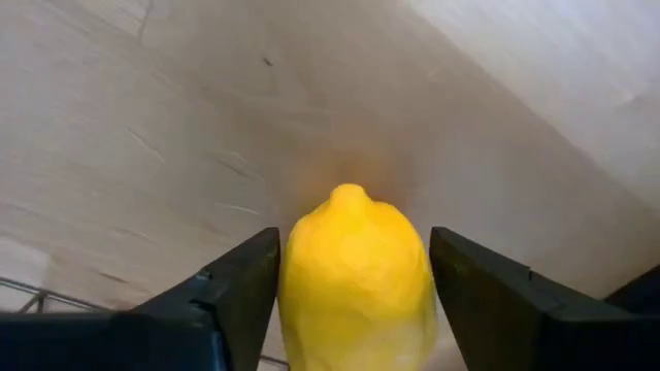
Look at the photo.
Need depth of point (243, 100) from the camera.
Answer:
Its depth is about 9.8 cm.
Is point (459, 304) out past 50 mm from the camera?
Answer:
Yes.
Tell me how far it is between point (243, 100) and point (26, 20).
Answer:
approx 6.0 cm
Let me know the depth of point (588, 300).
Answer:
6.2 cm from the camera.
